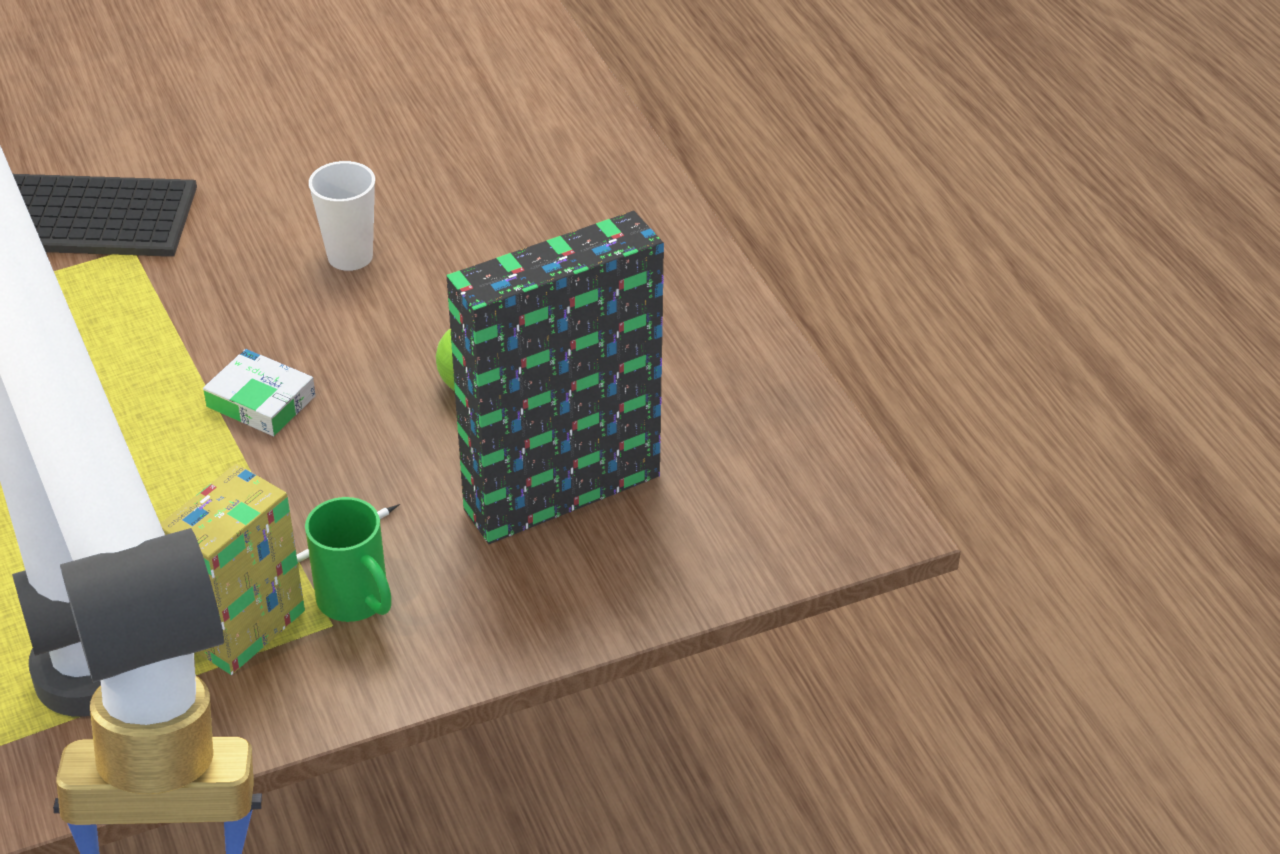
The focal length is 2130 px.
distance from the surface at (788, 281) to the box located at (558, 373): 1.63m
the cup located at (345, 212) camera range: 2.33m
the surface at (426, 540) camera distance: 2.09m
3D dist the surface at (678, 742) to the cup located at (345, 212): 0.93m
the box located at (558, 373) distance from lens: 1.99m
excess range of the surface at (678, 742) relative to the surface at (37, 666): 0.94m
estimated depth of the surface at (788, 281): 3.58m
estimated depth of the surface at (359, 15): 2.78m
